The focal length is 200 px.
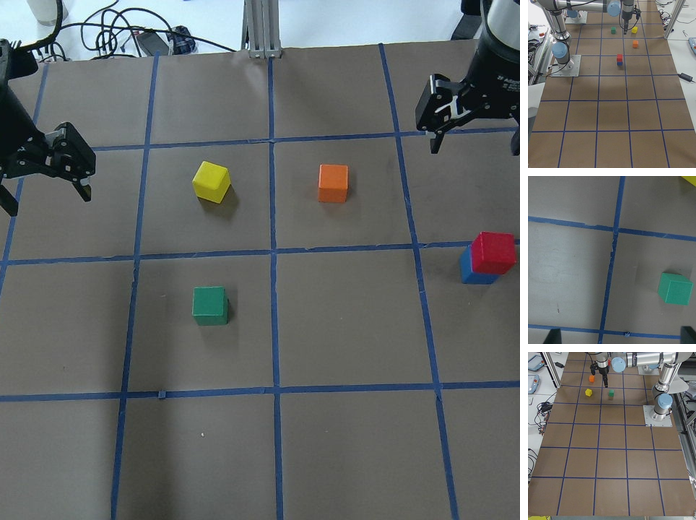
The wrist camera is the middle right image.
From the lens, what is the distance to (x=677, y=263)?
1.409 feet

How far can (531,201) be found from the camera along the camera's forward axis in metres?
0.370

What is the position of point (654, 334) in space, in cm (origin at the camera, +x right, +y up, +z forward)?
(10.2, -17.9, 47.1)

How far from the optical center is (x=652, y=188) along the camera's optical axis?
0.385 metres

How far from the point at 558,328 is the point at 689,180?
41.5 centimetres

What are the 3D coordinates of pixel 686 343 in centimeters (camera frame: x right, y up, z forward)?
(5.1, -5.7, 13.5)

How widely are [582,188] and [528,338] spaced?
35.4cm

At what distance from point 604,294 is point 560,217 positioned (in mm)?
189

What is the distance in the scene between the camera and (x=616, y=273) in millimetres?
423

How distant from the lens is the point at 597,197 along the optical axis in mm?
380

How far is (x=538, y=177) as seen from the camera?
36.1 cm

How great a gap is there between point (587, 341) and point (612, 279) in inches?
6.53

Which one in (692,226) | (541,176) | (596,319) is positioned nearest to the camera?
(541,176)

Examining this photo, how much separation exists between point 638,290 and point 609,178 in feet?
0.790

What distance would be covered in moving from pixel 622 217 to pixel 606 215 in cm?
3.2

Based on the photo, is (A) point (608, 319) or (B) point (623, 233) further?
(A) point (608, 319)

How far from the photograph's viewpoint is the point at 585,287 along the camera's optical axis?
1.394 ft

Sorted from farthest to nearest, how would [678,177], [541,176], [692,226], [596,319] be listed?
[596,319] → [692,226] → [678,177] → [541,176]

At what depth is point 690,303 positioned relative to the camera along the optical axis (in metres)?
0.458

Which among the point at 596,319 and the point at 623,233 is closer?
the point at 623,233

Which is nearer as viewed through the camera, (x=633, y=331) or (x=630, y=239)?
(x=630, y=239)

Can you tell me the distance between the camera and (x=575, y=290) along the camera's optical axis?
425mm

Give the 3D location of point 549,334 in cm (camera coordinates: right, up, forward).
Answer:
(-4.3, -5.2, 13.3)
